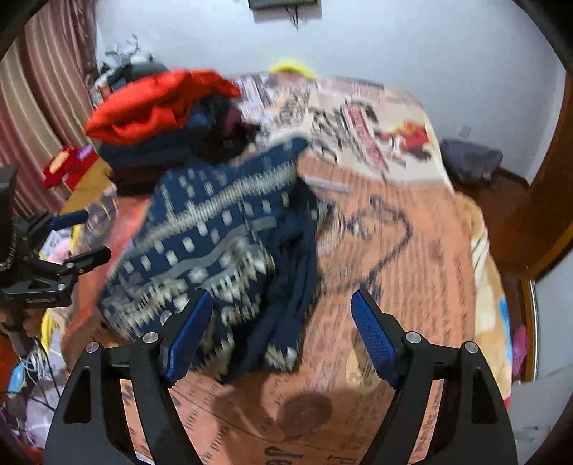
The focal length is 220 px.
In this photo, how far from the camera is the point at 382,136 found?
459mm

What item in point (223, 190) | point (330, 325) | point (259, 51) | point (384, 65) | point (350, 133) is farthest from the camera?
point (259, 51)

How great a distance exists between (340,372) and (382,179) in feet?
1.082

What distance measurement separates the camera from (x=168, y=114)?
0.256m

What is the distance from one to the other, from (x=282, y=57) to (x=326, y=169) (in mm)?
1209

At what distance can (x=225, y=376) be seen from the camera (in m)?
0.126

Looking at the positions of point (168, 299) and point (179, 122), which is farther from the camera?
point (179, 122)

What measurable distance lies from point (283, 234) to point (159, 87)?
0.940ft

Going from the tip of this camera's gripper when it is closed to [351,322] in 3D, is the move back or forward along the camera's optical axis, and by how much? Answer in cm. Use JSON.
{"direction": "forward", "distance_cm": 3.2}

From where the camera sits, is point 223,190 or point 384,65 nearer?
point 223,190

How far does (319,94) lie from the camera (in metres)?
0.522

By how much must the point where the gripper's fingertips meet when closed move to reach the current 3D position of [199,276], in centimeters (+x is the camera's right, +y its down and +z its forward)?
(-5.8, -0.8, 1.9)

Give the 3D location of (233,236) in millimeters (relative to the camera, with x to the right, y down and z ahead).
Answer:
(-35, 0, 168)

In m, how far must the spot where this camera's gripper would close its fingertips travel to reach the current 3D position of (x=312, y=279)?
0.054

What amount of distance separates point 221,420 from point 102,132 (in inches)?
17.25

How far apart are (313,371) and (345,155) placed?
1.203 feet

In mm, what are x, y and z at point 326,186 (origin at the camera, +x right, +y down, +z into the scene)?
(75, -80, 338)

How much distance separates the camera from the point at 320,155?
368 mm

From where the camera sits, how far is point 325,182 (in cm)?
34.2

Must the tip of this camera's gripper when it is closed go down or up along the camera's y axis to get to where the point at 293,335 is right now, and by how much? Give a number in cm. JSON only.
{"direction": "down", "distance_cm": 3.0}

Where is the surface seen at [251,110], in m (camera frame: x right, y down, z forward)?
(-0.078, -0.364, 0.559)

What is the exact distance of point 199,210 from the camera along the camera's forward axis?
0.632ft

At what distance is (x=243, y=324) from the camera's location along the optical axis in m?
0.137

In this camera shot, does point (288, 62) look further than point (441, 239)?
Yes

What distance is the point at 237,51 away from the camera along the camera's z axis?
1.043 m

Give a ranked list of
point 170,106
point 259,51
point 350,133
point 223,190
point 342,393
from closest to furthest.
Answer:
point 342,393, point 223,190, point 170,106, point 350,133, point 259,51

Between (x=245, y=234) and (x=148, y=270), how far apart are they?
3.49 inches
